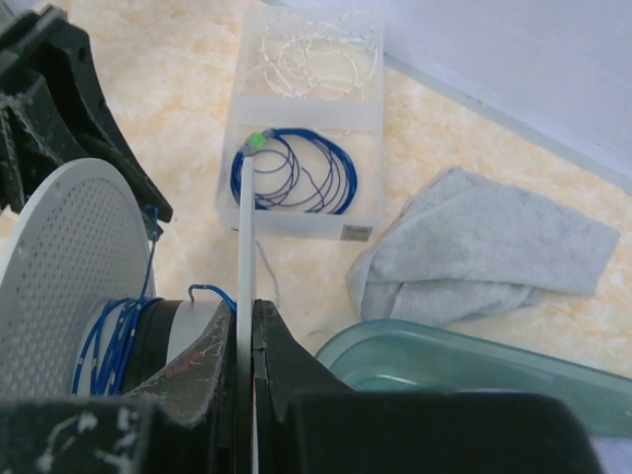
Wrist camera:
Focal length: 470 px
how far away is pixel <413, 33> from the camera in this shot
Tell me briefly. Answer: Approximately 61.5 centimeters.
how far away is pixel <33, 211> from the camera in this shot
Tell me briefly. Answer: Approximately 12.8 centimeters.
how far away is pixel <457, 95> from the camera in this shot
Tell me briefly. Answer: Approximately 61.8 centimeters.
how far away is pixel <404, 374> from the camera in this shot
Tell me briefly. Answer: Approximately 46.2 centimeters.
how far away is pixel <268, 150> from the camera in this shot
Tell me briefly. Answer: Approximately 56.0 centimeters.
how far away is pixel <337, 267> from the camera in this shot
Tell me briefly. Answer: Approximately 51.4 centimeters.
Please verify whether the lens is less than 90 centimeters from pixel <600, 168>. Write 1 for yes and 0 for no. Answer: 1
